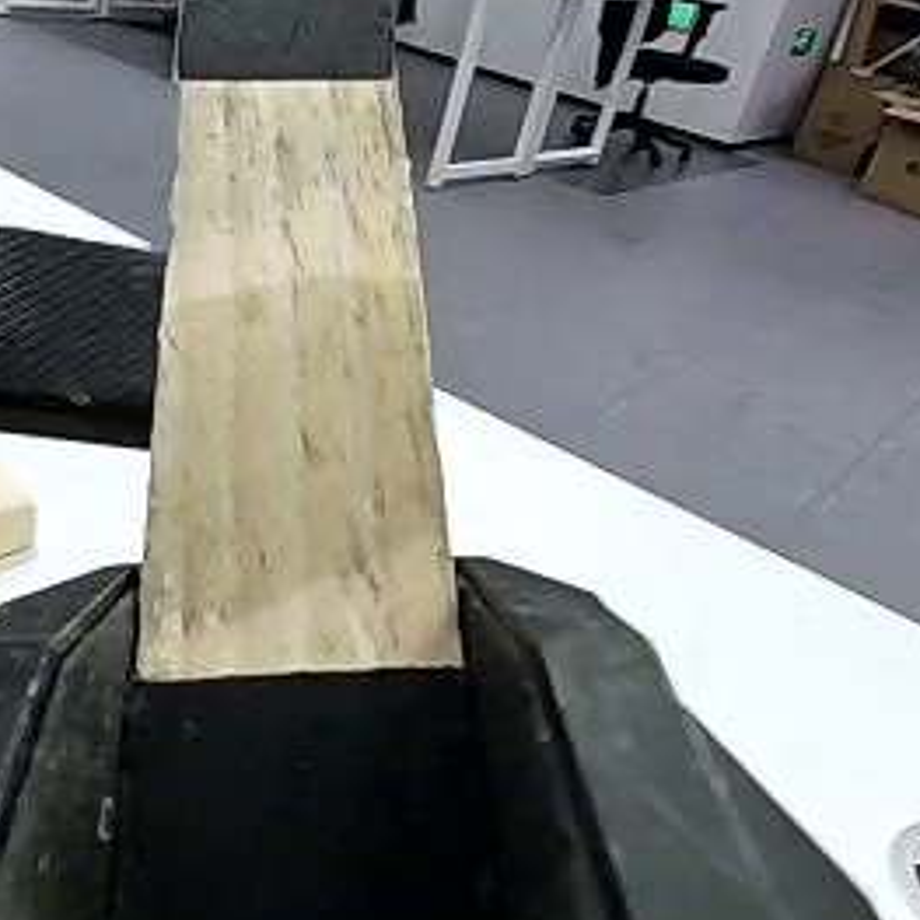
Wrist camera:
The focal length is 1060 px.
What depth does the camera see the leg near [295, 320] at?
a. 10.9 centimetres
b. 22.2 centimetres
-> a. 10.9 centimetres
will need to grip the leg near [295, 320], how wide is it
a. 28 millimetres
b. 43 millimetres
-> a. 28 millimetres
